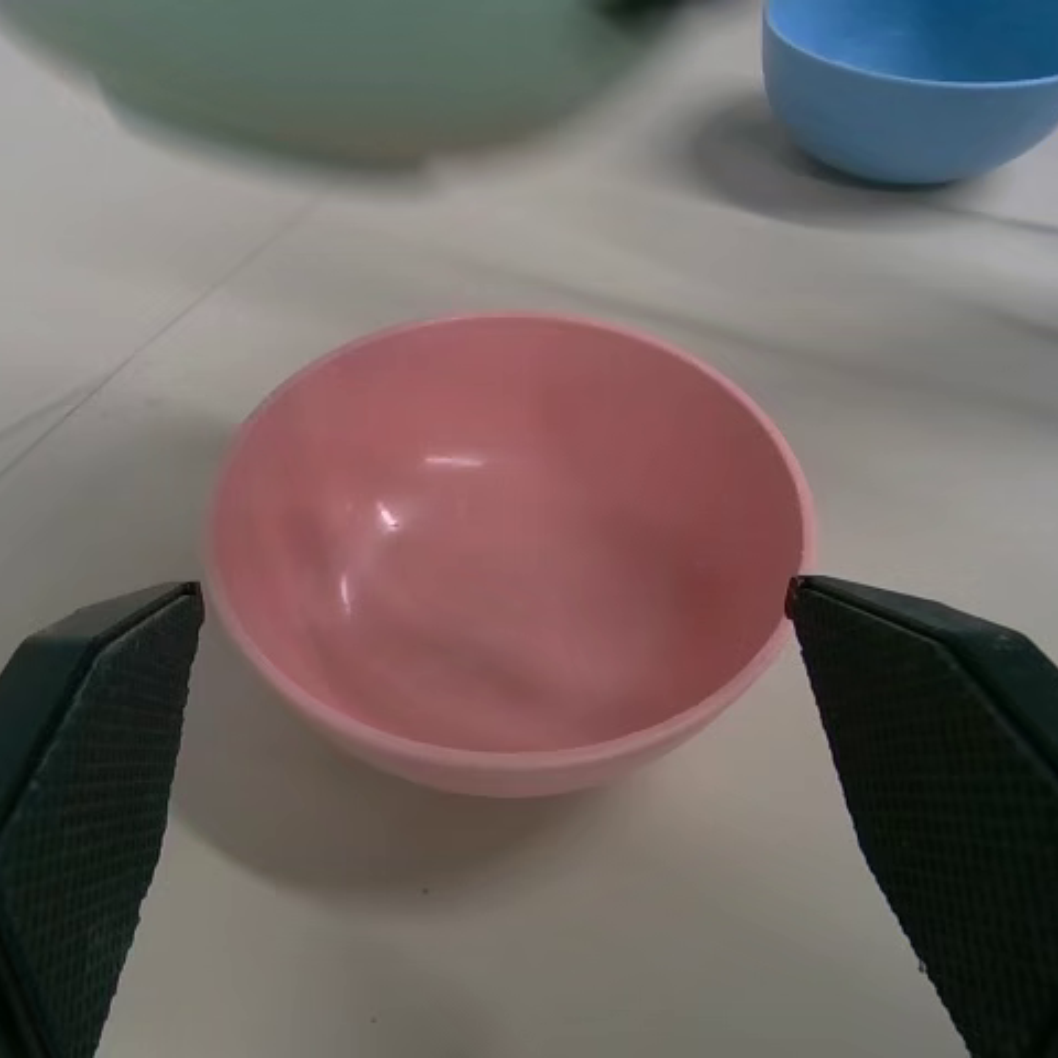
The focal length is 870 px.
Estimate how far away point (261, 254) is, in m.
0.36
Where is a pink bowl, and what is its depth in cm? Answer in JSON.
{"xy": [508, 541], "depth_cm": 24.1}
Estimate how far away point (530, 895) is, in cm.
18.4
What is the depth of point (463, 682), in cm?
21.8
